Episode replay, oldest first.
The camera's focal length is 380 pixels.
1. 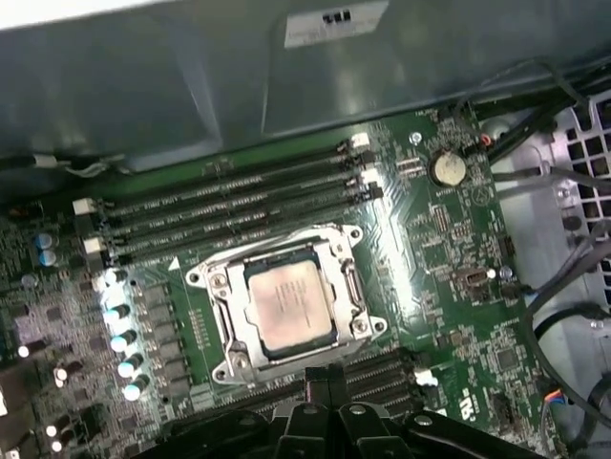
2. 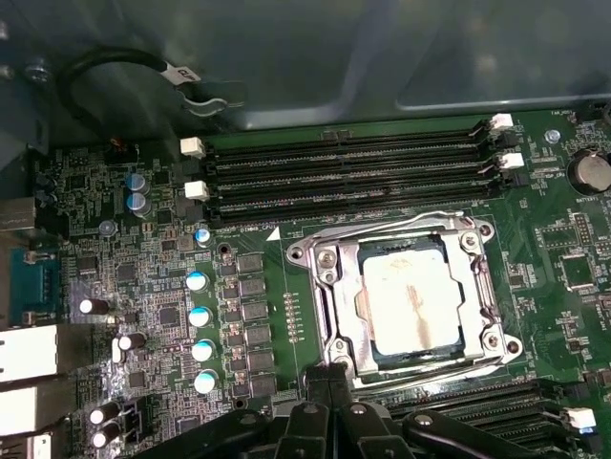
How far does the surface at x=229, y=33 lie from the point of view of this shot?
12.7 cm.
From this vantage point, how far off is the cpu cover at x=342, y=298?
16.6 cm.
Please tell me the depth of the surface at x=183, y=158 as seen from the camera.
17.2 cm.
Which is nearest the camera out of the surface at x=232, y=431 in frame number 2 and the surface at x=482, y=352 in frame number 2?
The surface at x=232, y=431 in frame number 2.
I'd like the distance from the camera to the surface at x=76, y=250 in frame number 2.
16.4 cm.
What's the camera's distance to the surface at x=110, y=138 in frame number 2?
16.1 cm.
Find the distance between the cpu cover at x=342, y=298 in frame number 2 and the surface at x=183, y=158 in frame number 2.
9.6 cm.
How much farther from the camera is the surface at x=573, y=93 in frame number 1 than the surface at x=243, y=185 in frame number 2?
4.9 cm.
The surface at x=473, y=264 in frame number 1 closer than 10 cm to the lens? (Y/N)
N.
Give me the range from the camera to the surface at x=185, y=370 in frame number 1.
20.0 cm.
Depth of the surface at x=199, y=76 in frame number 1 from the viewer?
12.2 cm.
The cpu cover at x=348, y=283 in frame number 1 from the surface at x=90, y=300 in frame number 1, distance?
14.0 cm.
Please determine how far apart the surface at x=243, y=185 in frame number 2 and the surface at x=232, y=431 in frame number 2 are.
10.9 cm.
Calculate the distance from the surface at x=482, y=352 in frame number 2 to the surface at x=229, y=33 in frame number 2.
16.4 cm.
